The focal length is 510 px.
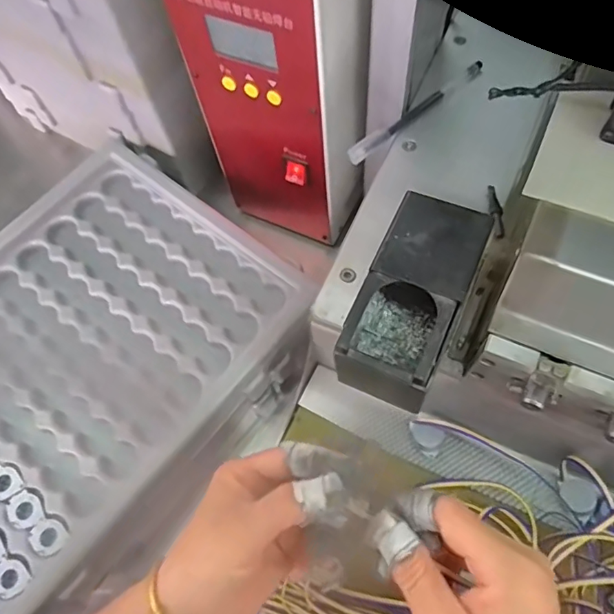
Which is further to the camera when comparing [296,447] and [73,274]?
[73,274]

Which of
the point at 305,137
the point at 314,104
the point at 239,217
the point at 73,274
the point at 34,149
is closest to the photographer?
the point at 314,104

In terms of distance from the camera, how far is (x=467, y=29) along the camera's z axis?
1.490 ft

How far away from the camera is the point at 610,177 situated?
0.910 ft

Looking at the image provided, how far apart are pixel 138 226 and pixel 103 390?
0.539ft

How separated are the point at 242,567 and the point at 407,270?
174 millimetres

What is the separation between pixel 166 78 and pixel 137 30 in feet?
0.201

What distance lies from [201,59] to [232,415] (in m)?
0.288

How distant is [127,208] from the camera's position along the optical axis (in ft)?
1.681

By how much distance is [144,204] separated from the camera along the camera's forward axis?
0.513 m

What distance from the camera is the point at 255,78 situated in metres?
0.378

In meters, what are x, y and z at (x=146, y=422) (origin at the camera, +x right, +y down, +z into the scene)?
(-0.131, 0.094, 0.417)

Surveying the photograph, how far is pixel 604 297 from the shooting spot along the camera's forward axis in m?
0.381

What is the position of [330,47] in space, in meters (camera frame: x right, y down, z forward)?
(0.015, -0.174, 0.342)

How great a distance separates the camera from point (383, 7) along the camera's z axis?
330 mm

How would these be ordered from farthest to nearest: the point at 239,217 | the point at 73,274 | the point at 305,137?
1. the point at 239,217
2. the point at 73,274
3. the point at 305,137

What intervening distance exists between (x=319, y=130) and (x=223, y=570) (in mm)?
307

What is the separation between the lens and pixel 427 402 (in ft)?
1.346

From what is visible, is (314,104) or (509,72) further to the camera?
(509,72)

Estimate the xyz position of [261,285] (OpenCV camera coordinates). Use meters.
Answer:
(-0.041, -0.020, 0.467)

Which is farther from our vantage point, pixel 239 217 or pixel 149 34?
pixel 239 217

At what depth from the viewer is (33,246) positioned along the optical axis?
0.502m

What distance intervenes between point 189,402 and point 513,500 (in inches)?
10.27
